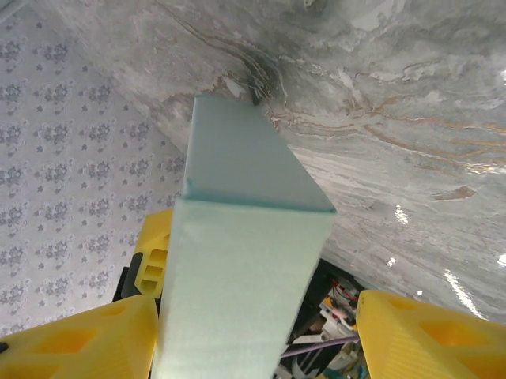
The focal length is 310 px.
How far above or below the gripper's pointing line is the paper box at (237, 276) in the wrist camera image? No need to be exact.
Just 15mm up.
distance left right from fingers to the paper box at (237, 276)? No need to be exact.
About 6mm to the left, I think.
